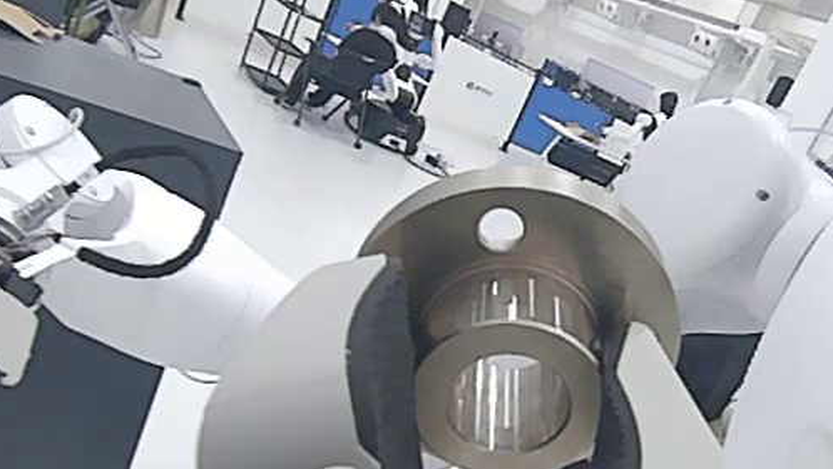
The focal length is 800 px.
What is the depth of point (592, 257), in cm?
13.6
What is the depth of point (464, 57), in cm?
640.3
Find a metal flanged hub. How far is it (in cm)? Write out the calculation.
Position in the image: (529, 270)
Opposite edges: (486, 171), (577, 460)
Span in pixels = √((577 − 486)² + (460 − 171)²) = 303 px
Physical span ≈ 5.1 cm
Distance = focal length × physical span / span in pixels = 800 × 5.1 / 303 = 13.5 cm
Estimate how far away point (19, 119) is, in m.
0.425
